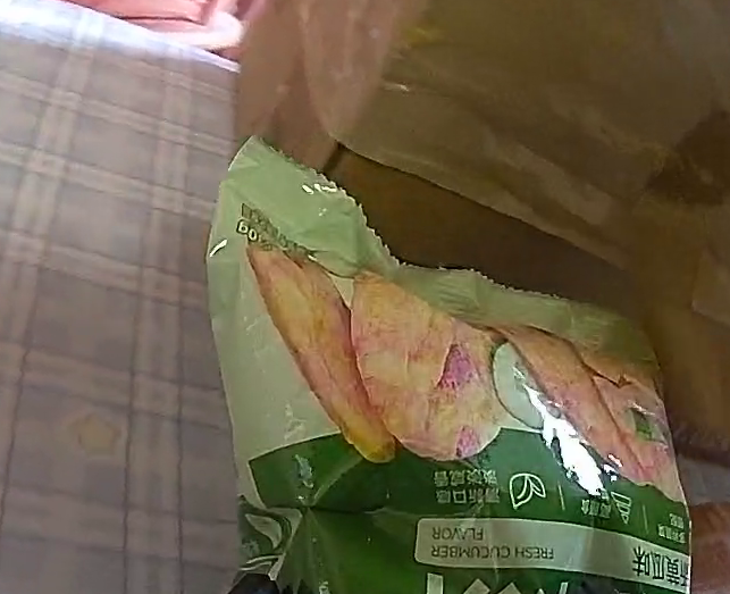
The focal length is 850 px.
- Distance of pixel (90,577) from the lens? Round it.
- 20 centimetres
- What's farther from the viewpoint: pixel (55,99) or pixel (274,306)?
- pixel (55,99)
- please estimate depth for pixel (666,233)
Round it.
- 27 centimetres
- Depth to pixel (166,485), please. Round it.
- 23 centimetres
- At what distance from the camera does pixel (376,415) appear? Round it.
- 15 centimetres
